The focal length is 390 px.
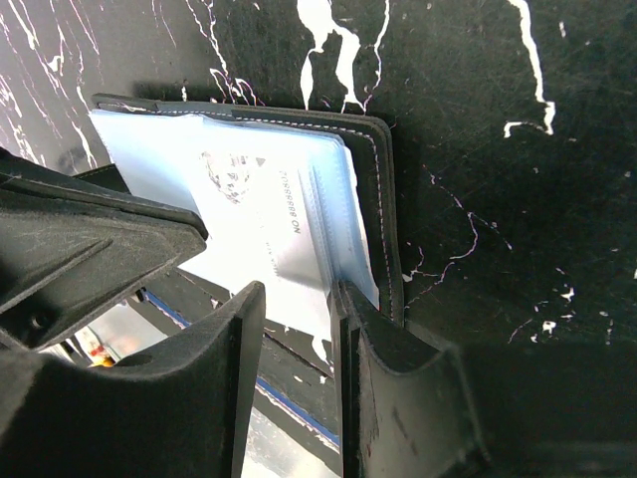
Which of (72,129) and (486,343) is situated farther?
(72,129)

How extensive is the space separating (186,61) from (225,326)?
105 mm

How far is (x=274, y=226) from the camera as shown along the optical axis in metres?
0.146

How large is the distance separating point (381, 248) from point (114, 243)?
0.104 metres

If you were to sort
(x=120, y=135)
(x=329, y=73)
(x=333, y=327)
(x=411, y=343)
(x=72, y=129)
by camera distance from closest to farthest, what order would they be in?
(x=411, y=343)
(x=329, y=73)
(x=333, y=327)
(x=120, y=135)
(x=72, y=129)

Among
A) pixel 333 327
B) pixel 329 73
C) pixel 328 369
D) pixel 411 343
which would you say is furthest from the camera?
pixel 328 369

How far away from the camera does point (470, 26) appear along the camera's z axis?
0.082 m

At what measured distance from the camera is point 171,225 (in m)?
0.158

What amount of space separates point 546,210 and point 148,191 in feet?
0.546

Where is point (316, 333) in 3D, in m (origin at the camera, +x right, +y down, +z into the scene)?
(-0.001, 0.041, 0.177)

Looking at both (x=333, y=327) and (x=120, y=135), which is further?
(x=120, y=135)

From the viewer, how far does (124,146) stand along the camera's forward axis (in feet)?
0.575

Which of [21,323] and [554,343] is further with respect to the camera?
[21,323]

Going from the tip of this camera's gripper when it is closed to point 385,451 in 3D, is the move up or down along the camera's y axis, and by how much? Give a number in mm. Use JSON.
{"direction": "down", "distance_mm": 18}

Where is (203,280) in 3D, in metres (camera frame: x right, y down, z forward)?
(-0.076, 0.025, 0.256)

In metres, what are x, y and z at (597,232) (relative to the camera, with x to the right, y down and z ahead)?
(0.063, -0.002, 0.088)

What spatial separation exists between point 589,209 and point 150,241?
14.7 cm

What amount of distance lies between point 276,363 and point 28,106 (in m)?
0.261

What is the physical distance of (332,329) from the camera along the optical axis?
6.14 inches

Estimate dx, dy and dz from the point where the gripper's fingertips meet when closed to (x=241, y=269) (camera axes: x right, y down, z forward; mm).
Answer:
(-28, -4, 32)

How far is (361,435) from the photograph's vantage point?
7.7cm

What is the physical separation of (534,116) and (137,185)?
171mm

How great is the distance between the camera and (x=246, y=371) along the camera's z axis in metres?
0.107

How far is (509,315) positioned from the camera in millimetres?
116

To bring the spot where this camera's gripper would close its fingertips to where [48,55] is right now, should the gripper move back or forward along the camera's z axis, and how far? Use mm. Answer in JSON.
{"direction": "forward", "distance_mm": 68}

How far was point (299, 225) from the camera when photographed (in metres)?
0.138

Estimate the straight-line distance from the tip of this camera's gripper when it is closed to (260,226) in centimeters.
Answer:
2.7
